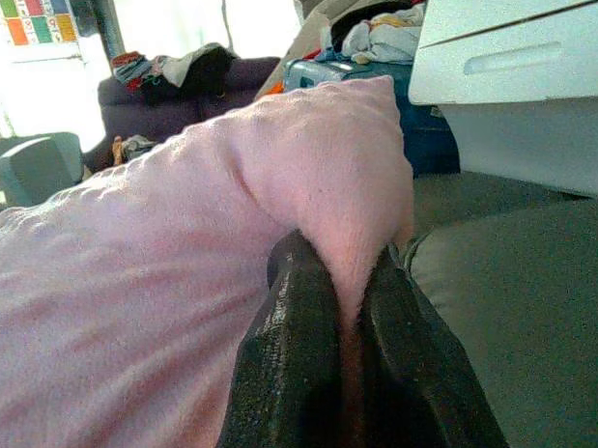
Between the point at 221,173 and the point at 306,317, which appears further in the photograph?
the point at 221,173

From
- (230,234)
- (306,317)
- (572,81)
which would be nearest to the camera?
(306,317)

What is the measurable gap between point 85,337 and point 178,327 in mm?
21

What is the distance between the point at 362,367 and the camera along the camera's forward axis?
68 mm

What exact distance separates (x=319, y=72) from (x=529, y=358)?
0.702 m

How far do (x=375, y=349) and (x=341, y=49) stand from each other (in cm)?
88.6

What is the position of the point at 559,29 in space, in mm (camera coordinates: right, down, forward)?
(251, -187, 374)

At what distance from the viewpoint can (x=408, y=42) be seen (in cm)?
69.1

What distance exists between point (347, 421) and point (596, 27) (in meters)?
0.436

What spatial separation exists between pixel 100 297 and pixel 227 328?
34 mm

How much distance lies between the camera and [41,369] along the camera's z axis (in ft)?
0.276

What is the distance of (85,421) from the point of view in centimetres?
7.6

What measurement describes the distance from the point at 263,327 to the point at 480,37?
496 mm

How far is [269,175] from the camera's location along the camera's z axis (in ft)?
0.348

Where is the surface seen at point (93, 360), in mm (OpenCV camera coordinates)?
(-44, 29, 85)

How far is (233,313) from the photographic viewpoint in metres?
0.098

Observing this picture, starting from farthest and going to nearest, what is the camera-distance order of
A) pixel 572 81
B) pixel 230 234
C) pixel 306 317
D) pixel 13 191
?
pixel 13 191 → pixel 572 81 → pixel 230 234 → pixel 306 317

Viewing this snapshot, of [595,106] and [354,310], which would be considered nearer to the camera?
[354,310]

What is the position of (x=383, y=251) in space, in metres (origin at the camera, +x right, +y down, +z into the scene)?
(0.017, 0.005, 0.077)

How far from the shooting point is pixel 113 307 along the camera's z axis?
0.316 ft

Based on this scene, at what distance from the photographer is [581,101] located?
38.6cm

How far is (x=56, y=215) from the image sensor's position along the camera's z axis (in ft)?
0.436

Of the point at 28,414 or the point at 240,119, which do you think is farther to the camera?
the point at 240,119
